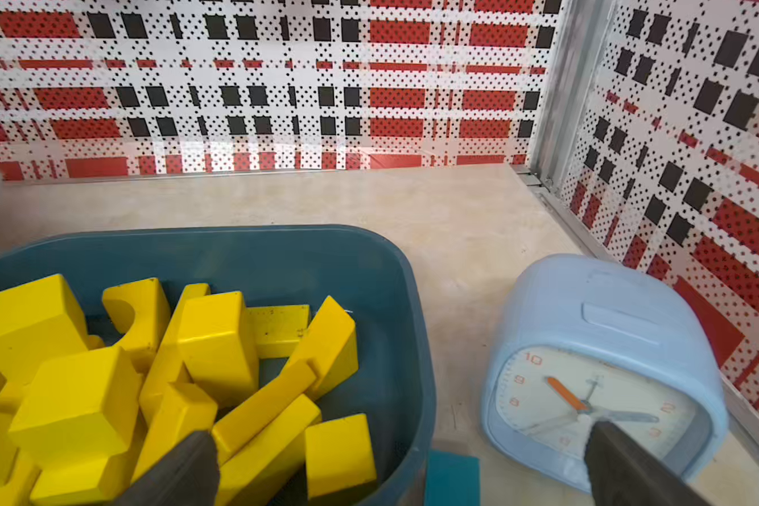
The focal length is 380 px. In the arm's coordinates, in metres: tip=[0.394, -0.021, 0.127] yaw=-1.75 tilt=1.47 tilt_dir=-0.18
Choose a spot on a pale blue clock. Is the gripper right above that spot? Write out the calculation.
Pale blue clock: at (610, 366)
Where the gripper would land: below the image
Gap right in the image ≈ 0.088 m
Gap up in the image ≈ 0.055 m
Image right, in the arm's axes = (cos(yaw), sin(yaw)) = (cos(-1.75), sin(-1.75)) = (-0.178, -0.984)
Image up, in the arm's axes = (-sin(yaw), cos(yaw)) = (0.984, -0.178)
Move = gap right · image right + gap up · image up = 0.088 · (-0.178, -0.984) + 0.055 · (0.984, -0.178) = (0.038, -0.096) m
Target = tip + move = (0.394, -0.021) + (0.038, -0.096) = (0.432, -0.117) m
Distance to move = √(0.038² + (-0.096)²) = 0.103 m
Lined up (within 0.02 m)? 0.103 ≥ 0.02, so no
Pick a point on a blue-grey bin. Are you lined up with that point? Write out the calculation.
Blue-grey bin: at (321, 258)
Where the gripper would land: below the image
Gap right in the image ≈ -0.051 m
Gap up in the image ≈ 0.154 m
Image right, in the arm's axes = (cos(yaw), sin(yaw)) = (cos(-1.75), sin(-1.75)) = (-0.178, -0.984)
Image up, in the arm's axes = (-sin(yaw), cos(yaw)) = (0.984, -0.178)
Move = gap right · image right + gap up · image up = -0.051 · (-0.178, -0.984) + 0.154 · (0.984, -0.178) = (0.161, 0.023) m
Target = tip + move = (0.394, -0.021) + (0.161, 0.023) = (0.555, 0.002) m
Distance to move = √(0.161² + 0.023²) = 0.163 m
Lined up (within 0.02 m)? 0.163 ≥ 0.02, so no
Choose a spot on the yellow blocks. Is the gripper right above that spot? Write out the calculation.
Yellow blocks: at (85, 406)
Where the gripper would land: below the image
Gap right in the image ≈ -0.120 m
Gap up in the image ≈ 0.037 m
Image right, in the arm's axes = (cos(yaw), sin(yaw)) = (cos(-1.75), sin(-1.75)) = (-0.178, -0.984)
Image up, in the arm's axes = (-sin(yaw), cos(yaw)) = (0.984, -0.178)
Move = gap right · image right + gap up · image up = -0.120 · (-0.178, -0.984) + 0.037 · (0.984, -0.178) = (0.058, 0.111) m
Target = tip + move = (0.394, -0.021) + (0.058, 0.111) = (0.452, 0.090) m
Distance to move = √(0.058² + 0.111²) = 0.125 m
Lined up (within 0.02 m)? 0.125 ≥ 0.02, so no
